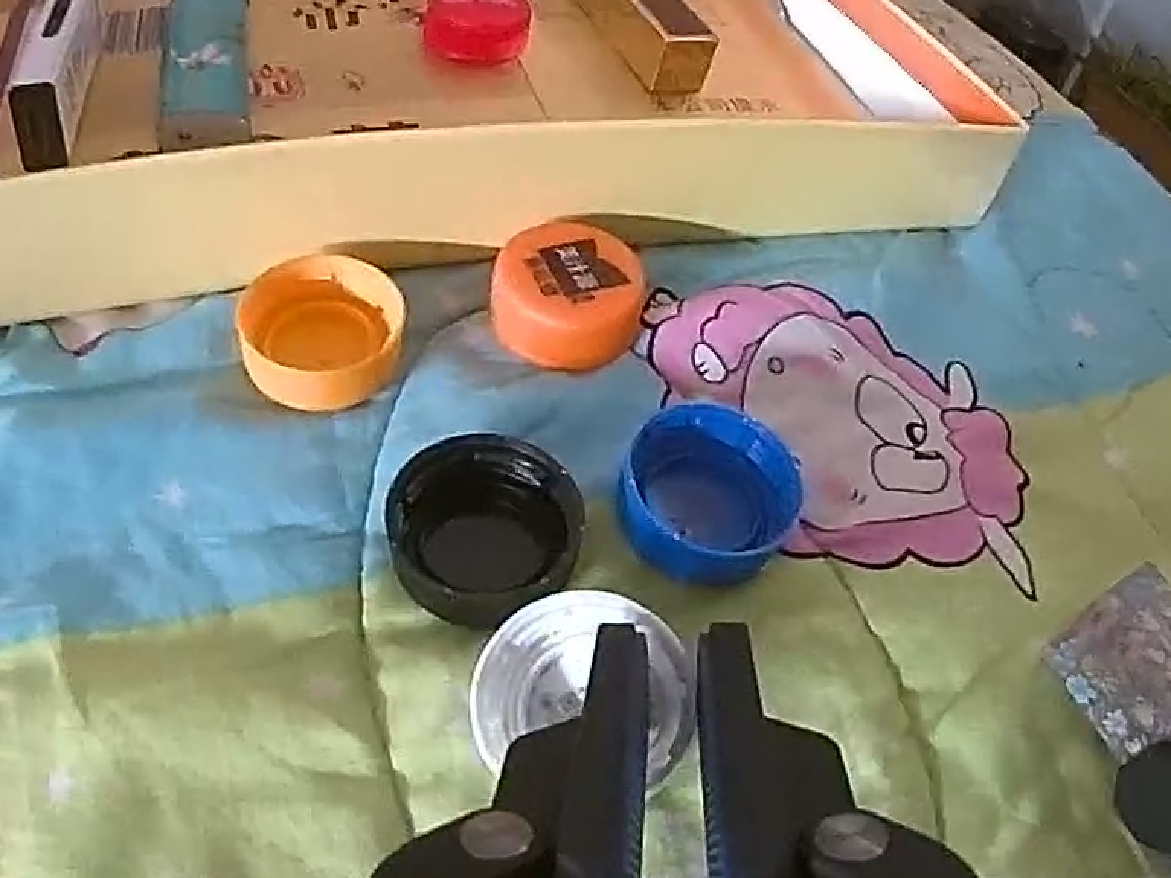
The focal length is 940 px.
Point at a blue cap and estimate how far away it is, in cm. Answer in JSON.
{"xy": [708, 497], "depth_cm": 16.1}
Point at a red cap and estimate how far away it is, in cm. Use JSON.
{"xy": [476, 20], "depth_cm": 23.6}
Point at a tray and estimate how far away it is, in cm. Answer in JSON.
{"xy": [384, 246], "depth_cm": 17.8}
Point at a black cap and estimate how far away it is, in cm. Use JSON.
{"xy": [487, 528], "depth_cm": 14.3}
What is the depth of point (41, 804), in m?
0.099
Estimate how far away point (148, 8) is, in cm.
22.6
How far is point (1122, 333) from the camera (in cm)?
23.7
